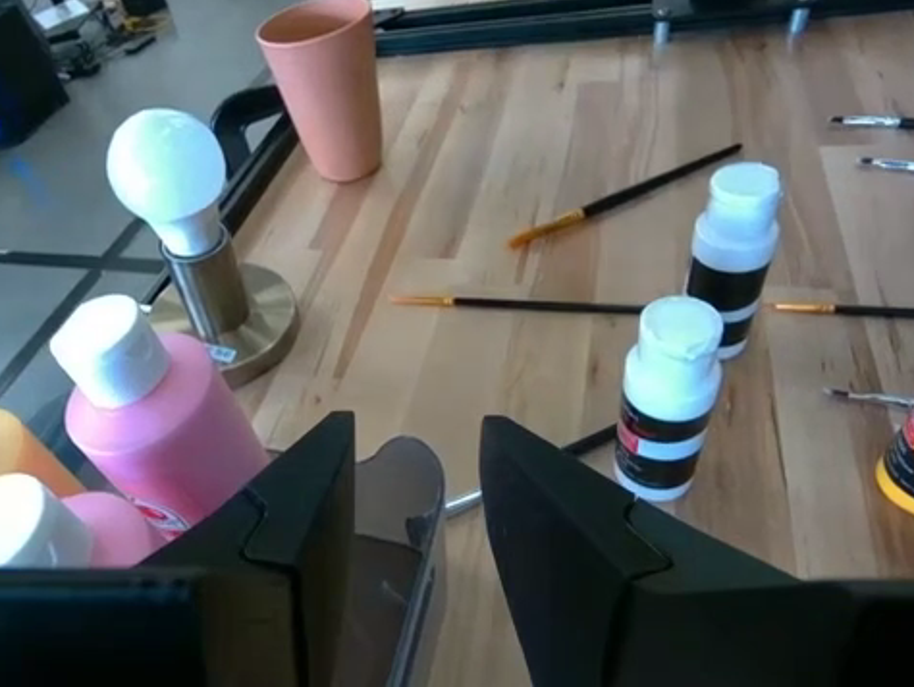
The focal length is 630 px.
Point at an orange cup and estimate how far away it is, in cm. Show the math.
Pixel: (342, 109)
Opposite edges: (288, 108), (375, 71)
Size in the image = sqrt((375 - 288)^2 + (108 - 71)^2) = 95 px
Real size ≈ 7.1 cm
Distance = focal length * real size / size in the image = 630 * 7.1 / 95 = 47.1 cm
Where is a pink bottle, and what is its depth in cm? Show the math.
Pixel: (157, 425)
Opposite edges: (91, 461), (207, 353)
Size in the image = sqrt((207 - 91)^2 + (461 - 353)^2) = 158 px
Real size ≈ 4.7 cm
Distance = focal length * real size / size in the image = 630 * 4.7 / 158 = 18.7 cm
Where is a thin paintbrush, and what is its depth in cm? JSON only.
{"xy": [623, 195], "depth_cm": 42.1}
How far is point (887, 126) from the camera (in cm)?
41.5
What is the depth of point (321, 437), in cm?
9.4
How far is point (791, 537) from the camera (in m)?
0.254
